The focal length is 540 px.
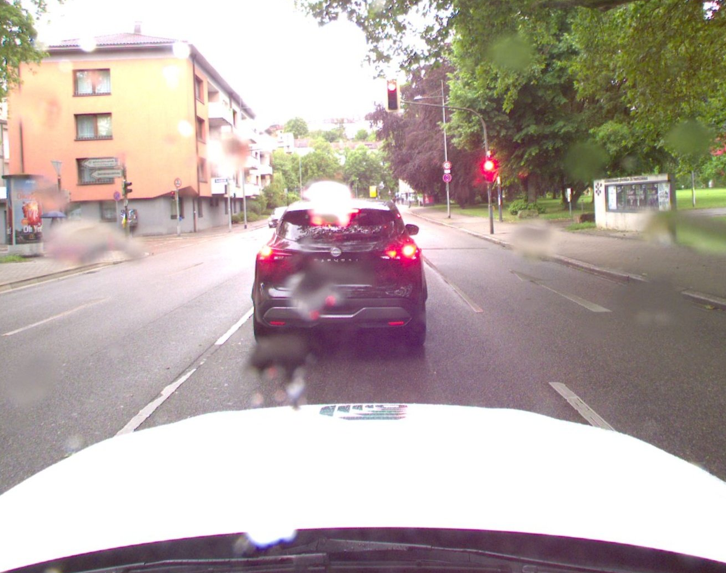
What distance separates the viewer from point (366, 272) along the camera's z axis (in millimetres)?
5294

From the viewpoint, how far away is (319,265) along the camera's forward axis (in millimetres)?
5264

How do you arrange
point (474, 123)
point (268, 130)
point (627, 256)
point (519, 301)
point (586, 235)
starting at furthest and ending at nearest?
point (268, 130) → point (474, 123) → point (586, 235) → point (627, 256) → point (519, 301)

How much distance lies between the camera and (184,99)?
106 feet

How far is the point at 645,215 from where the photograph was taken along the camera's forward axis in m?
17.1

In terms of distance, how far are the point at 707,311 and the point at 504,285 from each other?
3.21 m

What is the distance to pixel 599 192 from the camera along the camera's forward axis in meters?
20.2

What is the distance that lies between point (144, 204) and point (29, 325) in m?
27.8

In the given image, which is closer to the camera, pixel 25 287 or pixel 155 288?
pixel 155 288

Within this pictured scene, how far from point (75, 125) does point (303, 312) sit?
1340 inches

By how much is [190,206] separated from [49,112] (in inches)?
403

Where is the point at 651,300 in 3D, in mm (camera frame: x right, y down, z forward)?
(4300, 174, 8247)

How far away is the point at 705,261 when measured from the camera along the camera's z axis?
1066 cm

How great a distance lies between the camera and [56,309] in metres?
9.09

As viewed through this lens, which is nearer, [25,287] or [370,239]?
[370,239]

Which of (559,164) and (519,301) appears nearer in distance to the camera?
(519,301)

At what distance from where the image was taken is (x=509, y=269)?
12.2 metres

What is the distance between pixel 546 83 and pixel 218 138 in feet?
84.2

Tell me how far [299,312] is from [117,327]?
3.39 meters

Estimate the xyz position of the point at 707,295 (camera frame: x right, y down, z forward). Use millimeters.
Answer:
(4988, 94, 7989)

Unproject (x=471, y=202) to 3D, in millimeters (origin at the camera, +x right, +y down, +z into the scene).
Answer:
(12401, -9669, 61309)

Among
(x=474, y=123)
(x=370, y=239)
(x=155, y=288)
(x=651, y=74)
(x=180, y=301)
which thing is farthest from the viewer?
(x=474, y=123)

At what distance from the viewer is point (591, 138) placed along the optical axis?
97.2 ft
